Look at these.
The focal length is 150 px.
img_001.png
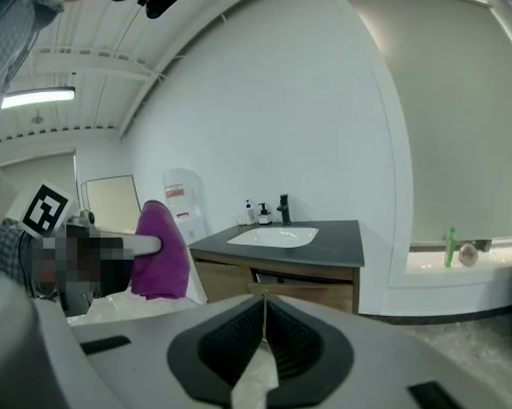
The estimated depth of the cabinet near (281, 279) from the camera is 20.0 in.
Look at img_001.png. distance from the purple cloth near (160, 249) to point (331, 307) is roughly 20.7 in
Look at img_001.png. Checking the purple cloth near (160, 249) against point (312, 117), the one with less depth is the purple cloth near (160, 249).
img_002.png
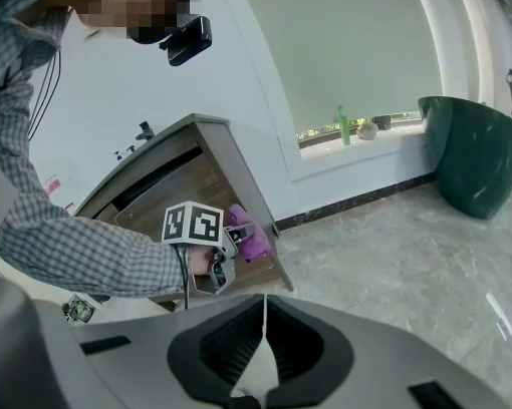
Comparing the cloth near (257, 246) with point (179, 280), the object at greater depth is the cloth near (257, 246).
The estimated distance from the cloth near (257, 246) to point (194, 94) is 31.7 in.
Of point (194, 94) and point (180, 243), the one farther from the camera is point (194, 94).
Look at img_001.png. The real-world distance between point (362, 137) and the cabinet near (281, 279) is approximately 32.0 in.
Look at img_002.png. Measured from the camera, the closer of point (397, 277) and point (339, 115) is point (397, 277).
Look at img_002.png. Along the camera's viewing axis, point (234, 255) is 10.8 in out.
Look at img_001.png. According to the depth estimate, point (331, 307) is 15.9 in from the camera.
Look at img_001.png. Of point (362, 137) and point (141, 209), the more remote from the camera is point (141, 209).
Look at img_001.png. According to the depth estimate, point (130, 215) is 96.6 in from the camera.
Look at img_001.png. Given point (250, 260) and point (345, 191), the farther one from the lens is point (345, 191).
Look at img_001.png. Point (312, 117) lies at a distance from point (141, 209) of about 124.0 in.
